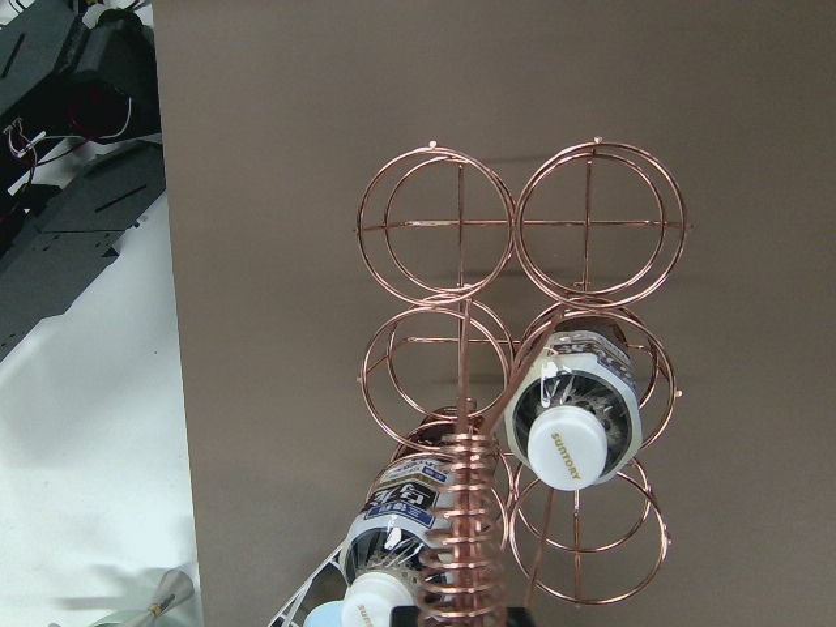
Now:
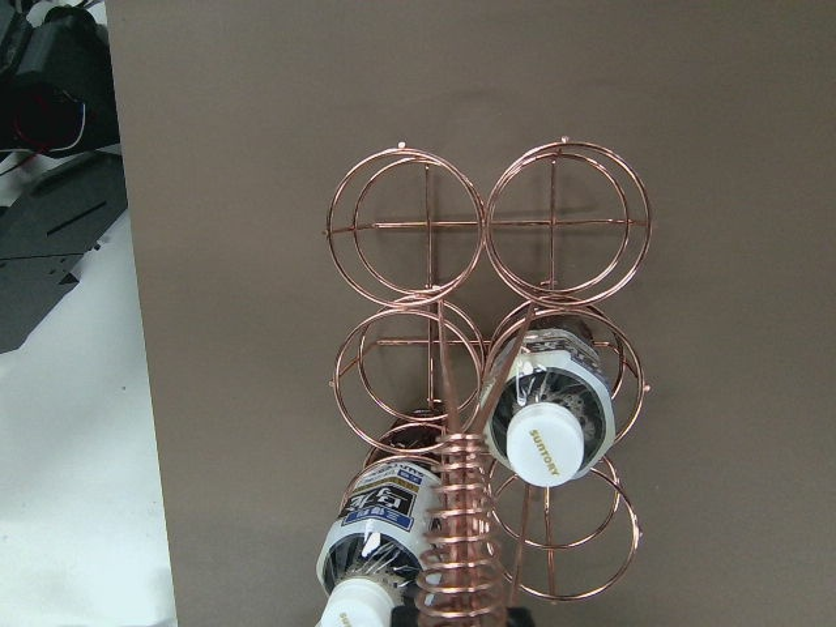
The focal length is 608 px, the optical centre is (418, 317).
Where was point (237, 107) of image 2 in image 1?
[265, 106]
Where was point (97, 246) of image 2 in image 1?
[136, 224]
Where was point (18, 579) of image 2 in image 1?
[57, 520]
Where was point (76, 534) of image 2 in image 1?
[109, 483]
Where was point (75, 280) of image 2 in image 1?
[116, 253]
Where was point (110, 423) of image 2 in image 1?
[143, 384]
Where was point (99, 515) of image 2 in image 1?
[130, 466]
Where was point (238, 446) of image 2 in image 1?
[255, 406]
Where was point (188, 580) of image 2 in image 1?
[207, 524]
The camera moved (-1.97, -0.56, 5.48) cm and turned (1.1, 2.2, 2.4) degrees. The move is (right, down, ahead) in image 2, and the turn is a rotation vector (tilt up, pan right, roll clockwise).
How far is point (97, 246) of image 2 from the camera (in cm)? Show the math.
Same point in image 1: (136, 224)
Lens distortion: small
Without the rotation = (136, 224) rotated by (-1.1, -2.2, -2.4) degrees = (104, 247)
Disparity in x = 104 − 97 = 7 px, too small to triangulate
Depth by eye ≈ 57.5 cm
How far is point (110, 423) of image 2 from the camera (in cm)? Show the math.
Same point in image 1: (143, 384)
Lens distortion: small
Without the rotation = (143, 384) rotated by (-1.1, -2.2, -2.4) degrees = (117, 409)
Disparity in y = 409 − 423 = -14 px
Pixels from centre = 409 − 317 = 92 px
Depth = (focal length × move down − pixels from centre × move ahead) ÷ disparity = (608 × (-0.56) − 92 × 5.48) ÷ (-14) = (-340.48 − 504.16) ÷ (-14) = -844.64 ÷ (-14) = 60.3 cm
